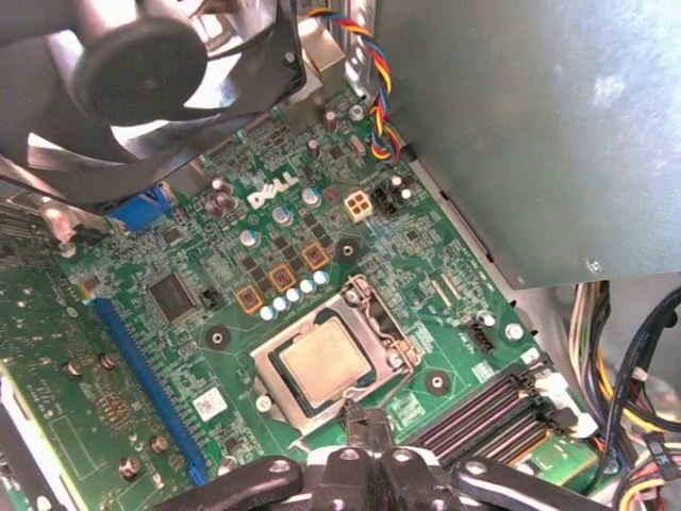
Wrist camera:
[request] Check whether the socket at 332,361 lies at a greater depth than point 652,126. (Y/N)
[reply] Y
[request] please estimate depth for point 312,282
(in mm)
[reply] 202 millimeters
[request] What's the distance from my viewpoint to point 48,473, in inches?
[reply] 5.0 inches
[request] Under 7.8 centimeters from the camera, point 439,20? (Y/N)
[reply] N
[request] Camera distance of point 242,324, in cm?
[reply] 20.5 centimeters
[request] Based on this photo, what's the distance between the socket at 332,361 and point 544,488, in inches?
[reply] 4.8 inches
